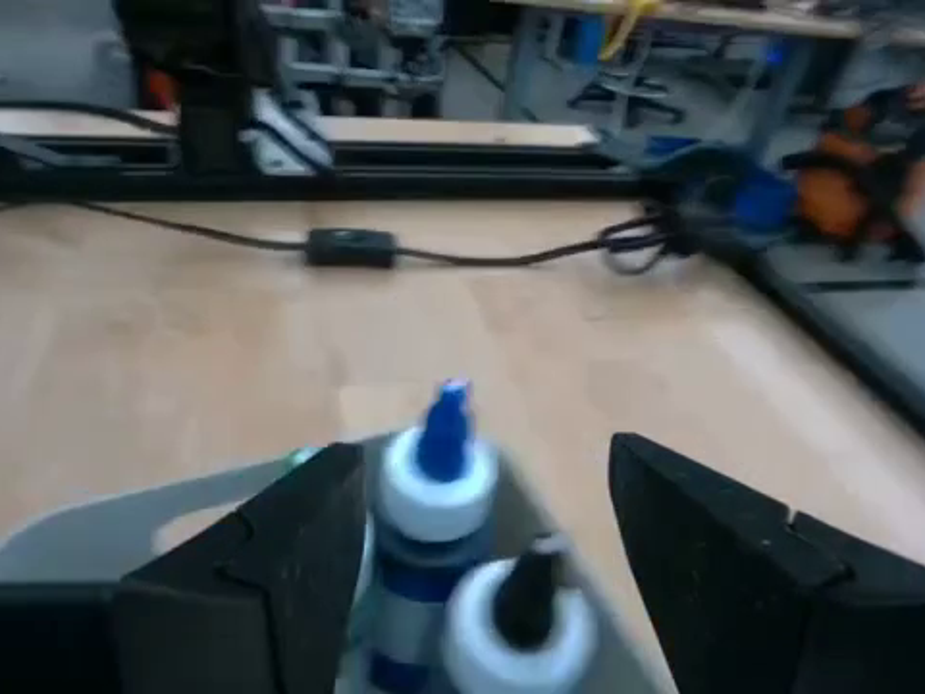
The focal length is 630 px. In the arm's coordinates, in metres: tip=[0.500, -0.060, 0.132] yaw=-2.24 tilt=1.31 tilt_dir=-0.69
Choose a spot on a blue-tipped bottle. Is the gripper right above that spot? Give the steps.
Blue-tipped bottle: at (428, 480)
Going straight down, the gripper lands at: (464, 584)
Gap right in the image ≈ -0.007 m
Gap up in the image ≈ 0.022 m
Image right, in the arm's axes = (cos(yaw), sin(yaw)) = (cos(-2.24), sin(-2.24)) = (-0.620, -0.784)
Image up, in the arm's axes = (-sin(yaw), cos(yaw)) = (0.784, -0.620)
Move = gap right × image right + gap up × image up = -0.007 × (-0.620, -0.784) + 0.022 × (0.784, -0.620) = (0.022, -0.008) m
Target = tip + move = (0.500, -0.060) + (0.022, -0.008) = (0.522, -0.068) m
Length of the move = √(0.022² + (-0.008)²) = 0.023 m
Lined up (within 0.02 m)? 0.023 ≥ 0.02, so no
